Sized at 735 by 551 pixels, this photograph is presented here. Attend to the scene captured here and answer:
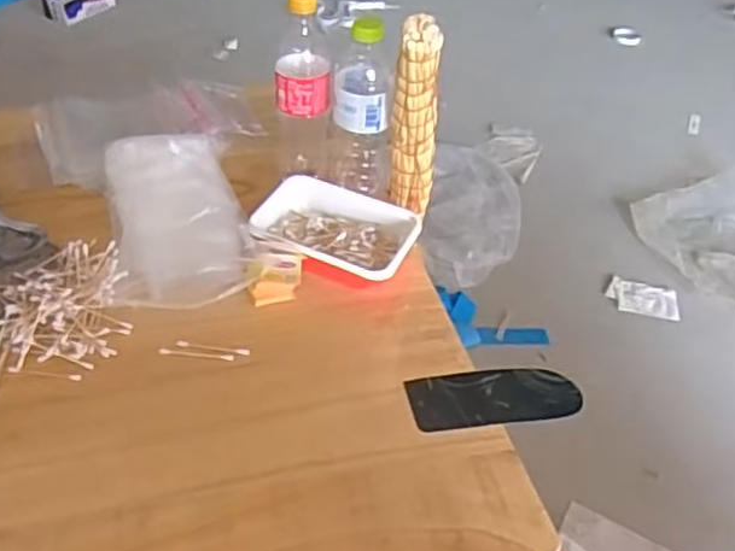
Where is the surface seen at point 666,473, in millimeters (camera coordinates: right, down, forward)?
(494, 328, 1331)

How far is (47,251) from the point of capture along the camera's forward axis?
0.857 meters

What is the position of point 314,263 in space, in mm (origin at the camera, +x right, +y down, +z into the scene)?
(-59, -13, 844)

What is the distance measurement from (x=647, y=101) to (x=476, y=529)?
2160mm

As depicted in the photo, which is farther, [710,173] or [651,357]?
[710,173]

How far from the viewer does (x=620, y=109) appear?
2475 mm

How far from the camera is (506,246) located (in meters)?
1.761

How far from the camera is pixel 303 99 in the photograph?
2.879 feet

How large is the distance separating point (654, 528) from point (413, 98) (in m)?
0.861

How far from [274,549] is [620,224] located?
146.4 cm

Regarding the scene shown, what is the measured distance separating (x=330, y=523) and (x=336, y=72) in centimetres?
49.5

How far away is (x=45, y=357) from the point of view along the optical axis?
0.729 metres

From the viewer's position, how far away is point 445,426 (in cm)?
71.1

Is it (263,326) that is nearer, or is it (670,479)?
(263,326)

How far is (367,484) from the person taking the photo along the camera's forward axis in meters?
0.656

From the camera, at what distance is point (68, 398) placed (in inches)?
27.55

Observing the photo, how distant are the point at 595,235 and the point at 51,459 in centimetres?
144.9

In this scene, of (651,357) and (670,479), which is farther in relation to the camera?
(651,357)

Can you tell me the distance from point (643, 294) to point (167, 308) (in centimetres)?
117.9

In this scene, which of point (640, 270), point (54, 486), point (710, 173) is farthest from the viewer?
point (710, 173)

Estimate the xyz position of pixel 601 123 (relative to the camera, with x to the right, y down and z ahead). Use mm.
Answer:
(706, -463, 2387)

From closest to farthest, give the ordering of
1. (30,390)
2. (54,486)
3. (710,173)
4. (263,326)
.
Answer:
(54,486) → (30,390) → (263,326) → (710,173)

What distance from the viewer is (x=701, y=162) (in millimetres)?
2079
